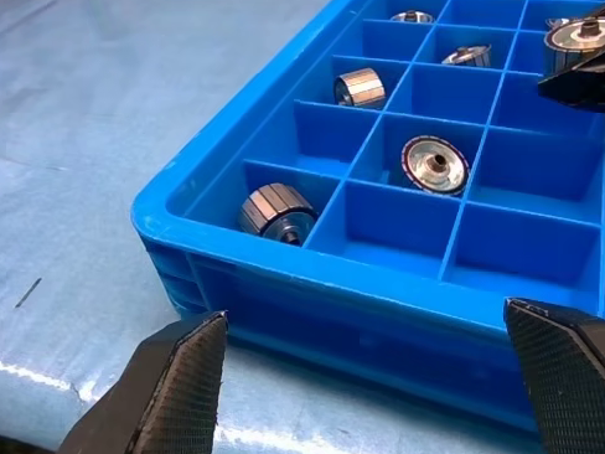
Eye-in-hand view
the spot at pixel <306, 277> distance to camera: 14.3cm
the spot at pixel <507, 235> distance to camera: 18.9cm
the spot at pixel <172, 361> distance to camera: 7.6cm
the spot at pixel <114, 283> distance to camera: 23.2cm
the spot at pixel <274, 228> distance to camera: 19.4cm
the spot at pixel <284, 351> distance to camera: 18.7cm
